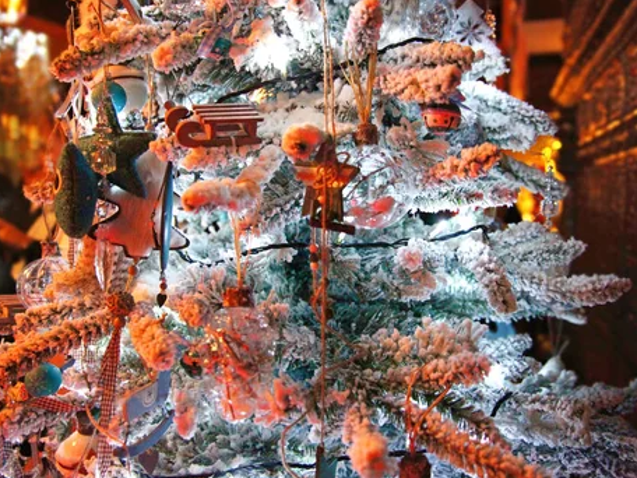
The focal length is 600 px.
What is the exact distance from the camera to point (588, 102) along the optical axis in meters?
3.08

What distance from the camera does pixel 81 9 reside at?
2.78 ft

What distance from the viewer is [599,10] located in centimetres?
238

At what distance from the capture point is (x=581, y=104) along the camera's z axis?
3.34 metres

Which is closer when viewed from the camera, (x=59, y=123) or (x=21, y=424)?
(x=21, y=424)

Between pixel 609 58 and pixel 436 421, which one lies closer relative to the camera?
pixel 436 421

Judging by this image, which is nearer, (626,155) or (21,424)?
(21,424)

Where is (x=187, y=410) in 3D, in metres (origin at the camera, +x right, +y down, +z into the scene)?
(-0.14, 0.19, 0.66)

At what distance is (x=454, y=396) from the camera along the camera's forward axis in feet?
2.14

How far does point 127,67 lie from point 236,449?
545 millimetres

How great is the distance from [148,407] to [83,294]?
16cm

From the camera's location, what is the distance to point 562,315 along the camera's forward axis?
964mm

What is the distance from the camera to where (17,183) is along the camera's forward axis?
3.06 metres

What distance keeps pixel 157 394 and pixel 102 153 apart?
0.92 feet

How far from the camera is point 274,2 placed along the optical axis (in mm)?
723

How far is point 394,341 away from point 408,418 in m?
0.10

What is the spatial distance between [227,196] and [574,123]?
3542 mm

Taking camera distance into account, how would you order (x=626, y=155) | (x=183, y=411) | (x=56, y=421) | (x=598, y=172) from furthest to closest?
1. (x=598, y=172)
2. (x=626, y=155)
3. (x=56, y=421)
4. (x=183, y=411)

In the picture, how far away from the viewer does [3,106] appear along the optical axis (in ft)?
9.95

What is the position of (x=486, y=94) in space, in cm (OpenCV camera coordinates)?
(24, -21, 86)

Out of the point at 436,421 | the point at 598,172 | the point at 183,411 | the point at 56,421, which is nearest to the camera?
the point at 436,421

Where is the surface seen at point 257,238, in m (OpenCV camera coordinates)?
(-0.08, 0.00, 0.81)

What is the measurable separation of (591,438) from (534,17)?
542 centimetres
